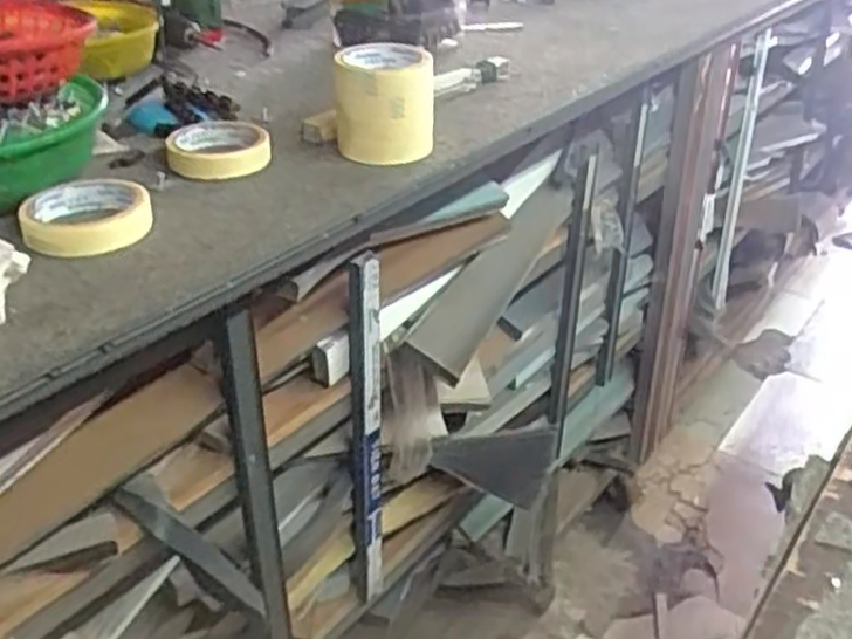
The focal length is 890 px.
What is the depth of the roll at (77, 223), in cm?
72.2
